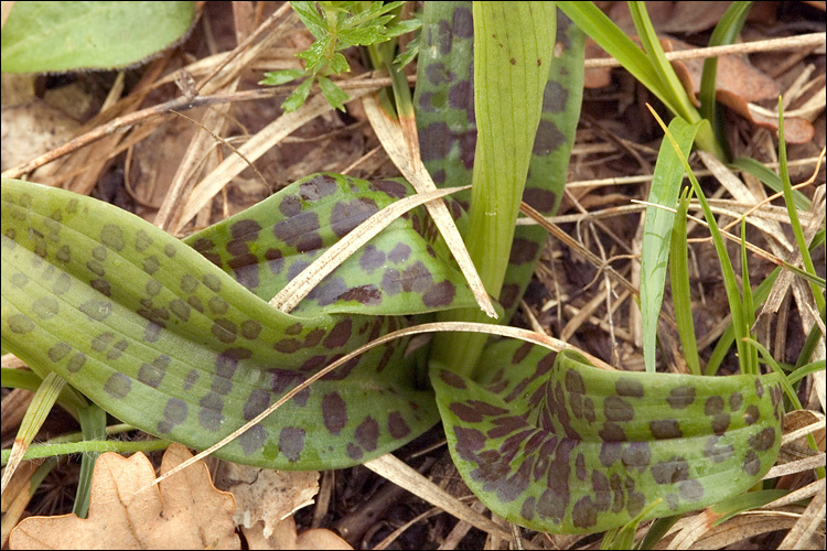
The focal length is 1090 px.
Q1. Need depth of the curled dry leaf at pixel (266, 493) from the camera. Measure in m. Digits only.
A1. 0.241

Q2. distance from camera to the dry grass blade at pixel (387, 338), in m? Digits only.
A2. 0.225

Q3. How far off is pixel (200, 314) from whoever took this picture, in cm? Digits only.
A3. 21.0

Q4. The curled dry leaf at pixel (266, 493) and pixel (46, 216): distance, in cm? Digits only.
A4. 7.9

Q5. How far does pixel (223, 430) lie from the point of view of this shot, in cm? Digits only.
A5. 21.8

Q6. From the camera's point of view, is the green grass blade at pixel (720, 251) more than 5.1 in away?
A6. Yes.

